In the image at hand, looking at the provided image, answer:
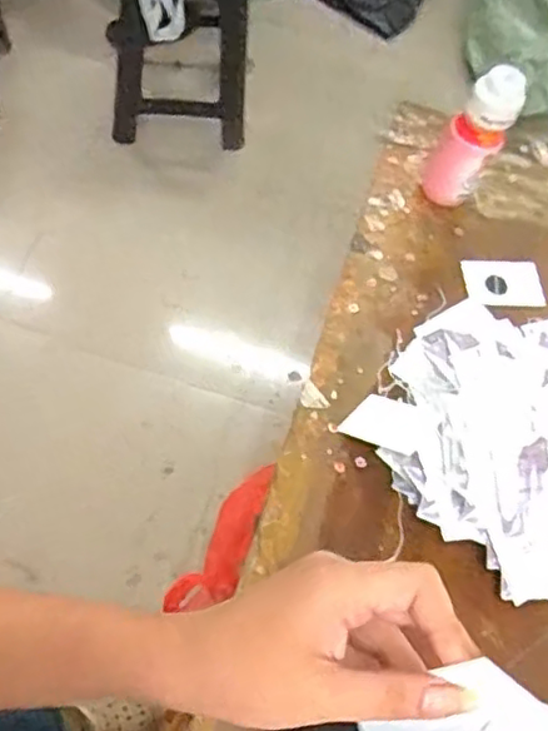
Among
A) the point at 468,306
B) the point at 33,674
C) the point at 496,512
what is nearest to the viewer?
the point at 33,674

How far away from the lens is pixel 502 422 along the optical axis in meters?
0.743

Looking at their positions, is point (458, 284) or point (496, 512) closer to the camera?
point (496, 512)

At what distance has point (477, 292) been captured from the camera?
0.895 metres

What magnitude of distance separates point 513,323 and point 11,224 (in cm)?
138.4

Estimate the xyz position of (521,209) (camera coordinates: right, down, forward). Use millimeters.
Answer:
(298, -186, 975)

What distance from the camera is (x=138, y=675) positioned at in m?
0.300

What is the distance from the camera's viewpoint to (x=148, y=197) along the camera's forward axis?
1.957m

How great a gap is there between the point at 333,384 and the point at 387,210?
25.4 centimetres

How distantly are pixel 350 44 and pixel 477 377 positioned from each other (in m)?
1.601

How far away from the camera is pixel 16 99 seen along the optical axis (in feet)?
6.047

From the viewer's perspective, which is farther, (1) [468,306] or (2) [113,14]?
(2) [113,14]

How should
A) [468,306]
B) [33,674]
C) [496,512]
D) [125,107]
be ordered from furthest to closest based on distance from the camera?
[125,107] > [468,306] > [496,512] > [33,674]

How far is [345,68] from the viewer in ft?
6.892

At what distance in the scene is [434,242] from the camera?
3.035 ft

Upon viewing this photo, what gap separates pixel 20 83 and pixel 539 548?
1.661 meters

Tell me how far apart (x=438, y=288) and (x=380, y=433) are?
0.219 m

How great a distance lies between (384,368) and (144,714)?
786 millimetres

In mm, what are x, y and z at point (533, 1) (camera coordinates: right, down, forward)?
(616, -872, 1983)

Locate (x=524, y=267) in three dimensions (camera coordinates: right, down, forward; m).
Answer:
(0.289, -0.109, 0.922)

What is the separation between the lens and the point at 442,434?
2.412ft

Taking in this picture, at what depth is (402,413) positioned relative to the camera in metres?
0.772
